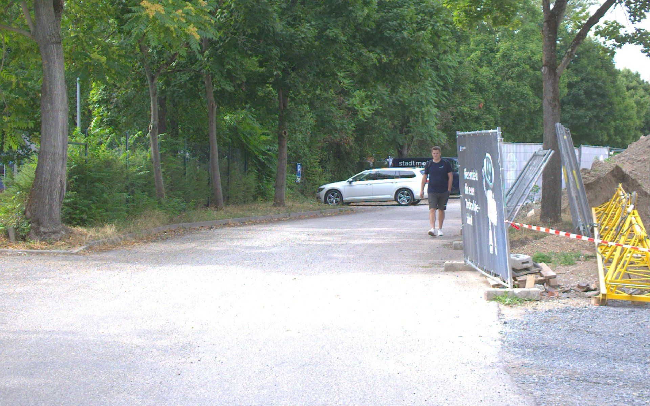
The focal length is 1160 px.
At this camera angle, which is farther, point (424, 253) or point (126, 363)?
point (424, 253)

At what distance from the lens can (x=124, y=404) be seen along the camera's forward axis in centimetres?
763

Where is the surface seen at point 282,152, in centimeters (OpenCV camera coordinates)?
(-144, -169, 4201)

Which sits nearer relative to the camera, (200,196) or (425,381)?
(425,381)

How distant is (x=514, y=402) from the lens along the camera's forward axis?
25.7 feet

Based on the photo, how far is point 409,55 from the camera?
33753 millimetres

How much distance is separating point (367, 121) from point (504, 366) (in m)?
42.6

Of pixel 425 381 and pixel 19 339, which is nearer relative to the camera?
pixel 425 381

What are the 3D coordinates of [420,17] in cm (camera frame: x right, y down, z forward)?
(282, -518, 3339)

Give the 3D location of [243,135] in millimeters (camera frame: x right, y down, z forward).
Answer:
(-2786, -2236, 40885)

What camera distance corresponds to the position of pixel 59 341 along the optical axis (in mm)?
10240

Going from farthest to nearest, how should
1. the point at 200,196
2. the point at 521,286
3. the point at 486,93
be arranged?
the point at 486,93
the point at 200,196
the point at 521,286

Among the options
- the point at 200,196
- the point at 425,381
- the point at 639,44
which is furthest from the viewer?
the point at 200,196

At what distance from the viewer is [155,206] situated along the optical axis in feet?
85.0

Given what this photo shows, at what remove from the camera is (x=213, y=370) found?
29.2ft

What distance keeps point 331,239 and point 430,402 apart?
14.9 meters

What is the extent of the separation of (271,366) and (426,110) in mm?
44057

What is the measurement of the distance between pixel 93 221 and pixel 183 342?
12.8 metres

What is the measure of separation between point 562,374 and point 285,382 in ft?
7.06

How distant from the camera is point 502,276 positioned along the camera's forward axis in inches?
585

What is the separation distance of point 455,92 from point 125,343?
46.3 metres

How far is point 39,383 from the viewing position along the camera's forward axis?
8.22 metres

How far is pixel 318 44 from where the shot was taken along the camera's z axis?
115ft
